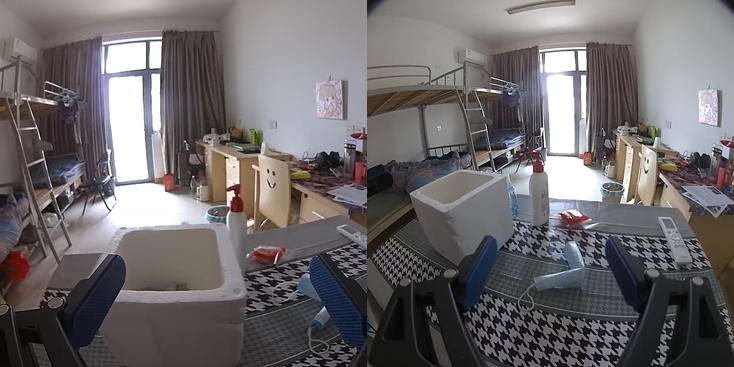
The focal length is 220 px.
- Along the viewing direction, how far away is the white foam box at column 179, row 296?
- 0.20 m.
- Along the viewing direction, how far away is the spot at pixel column 43, row 124?
- 3.40 m.
- Along the viewing direction, how far away is the spot at pixel column 101, row 193?
- 3.08 m.
